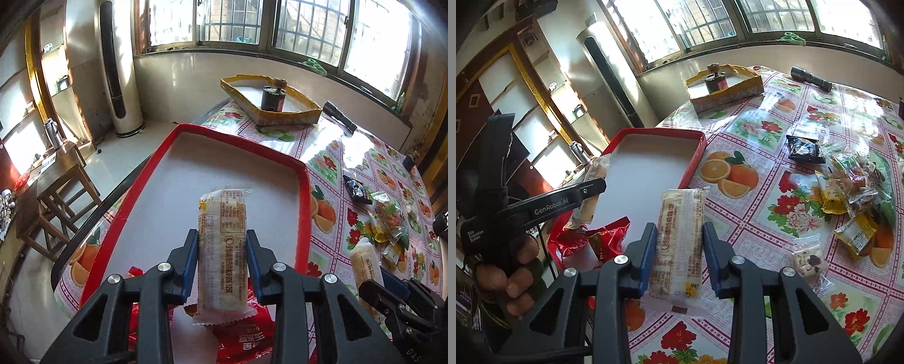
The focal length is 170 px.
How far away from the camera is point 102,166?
1.364 m

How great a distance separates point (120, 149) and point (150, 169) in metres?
1.677

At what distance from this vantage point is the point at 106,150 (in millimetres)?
1524

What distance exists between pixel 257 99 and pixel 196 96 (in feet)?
4.053

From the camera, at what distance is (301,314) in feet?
0.147

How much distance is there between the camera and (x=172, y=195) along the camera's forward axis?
0.200 meters

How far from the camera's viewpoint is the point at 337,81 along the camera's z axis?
2.892 feet

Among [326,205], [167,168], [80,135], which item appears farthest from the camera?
[80,135]

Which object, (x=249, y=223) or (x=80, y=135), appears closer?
(x=249, y=223)

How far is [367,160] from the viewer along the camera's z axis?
38.2 centimetres

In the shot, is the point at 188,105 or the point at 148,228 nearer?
the point at 148,228

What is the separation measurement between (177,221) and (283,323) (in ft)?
0.525

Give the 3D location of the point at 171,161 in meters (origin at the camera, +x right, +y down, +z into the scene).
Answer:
(-0.070, -0.028, 0.225)

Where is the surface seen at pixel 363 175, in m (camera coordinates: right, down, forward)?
(0.347, -0.020, 0.329)

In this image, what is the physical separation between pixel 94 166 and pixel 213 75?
1.400 meters

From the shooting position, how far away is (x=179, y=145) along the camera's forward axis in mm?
241

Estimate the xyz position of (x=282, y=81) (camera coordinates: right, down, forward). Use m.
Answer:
(0.138, -0.235, 0.340)

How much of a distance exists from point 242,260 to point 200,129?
196 mm

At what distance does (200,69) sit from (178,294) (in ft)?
5.266

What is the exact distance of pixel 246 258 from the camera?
10.1 cm

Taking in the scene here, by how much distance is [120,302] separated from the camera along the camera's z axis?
50 mm

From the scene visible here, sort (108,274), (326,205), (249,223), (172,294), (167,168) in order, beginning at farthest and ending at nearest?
(326,205)
(167,168)
(249,223)
(108,274)
(172,294)

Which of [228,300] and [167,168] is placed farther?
[167,168]
